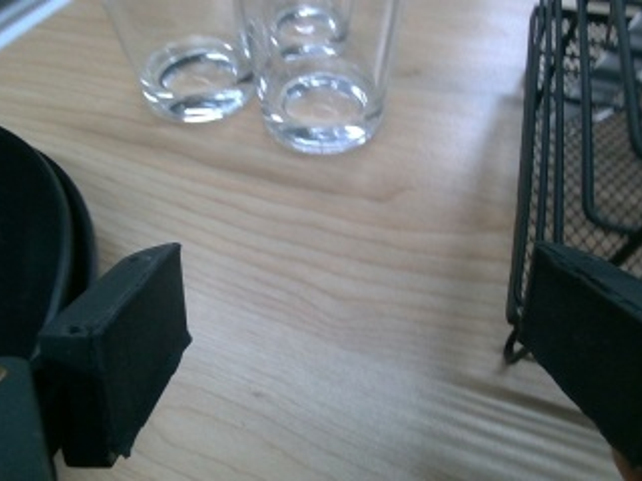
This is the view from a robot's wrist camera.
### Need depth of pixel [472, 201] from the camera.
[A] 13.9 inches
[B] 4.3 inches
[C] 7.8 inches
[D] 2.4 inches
[C] 7.8 inches

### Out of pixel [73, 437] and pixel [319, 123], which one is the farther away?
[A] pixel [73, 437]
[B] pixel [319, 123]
[B] pixel [319, 123]

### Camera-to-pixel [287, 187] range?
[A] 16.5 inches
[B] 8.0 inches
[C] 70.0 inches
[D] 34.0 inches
[B] 8.0 inches

